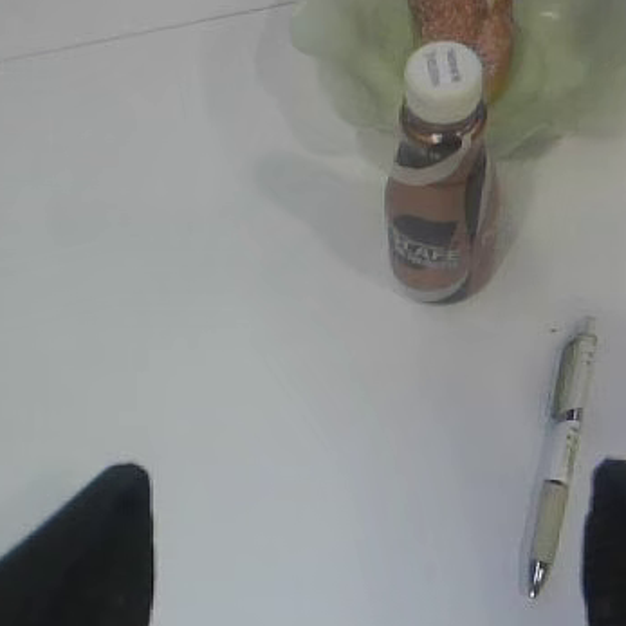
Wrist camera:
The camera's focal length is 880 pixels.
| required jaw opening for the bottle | 1.8 inches |
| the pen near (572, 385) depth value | 17.8 inches |
